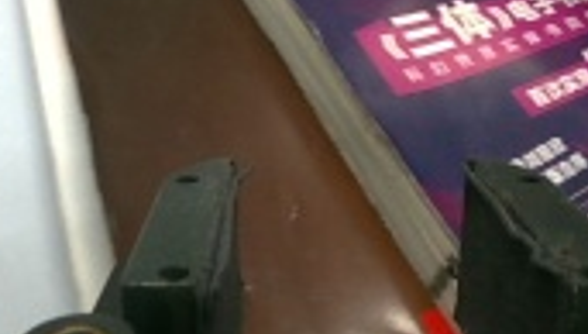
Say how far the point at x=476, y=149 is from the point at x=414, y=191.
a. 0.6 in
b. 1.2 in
b
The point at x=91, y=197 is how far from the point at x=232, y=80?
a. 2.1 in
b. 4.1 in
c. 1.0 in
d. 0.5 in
a
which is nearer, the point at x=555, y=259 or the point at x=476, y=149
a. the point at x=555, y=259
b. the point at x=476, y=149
a
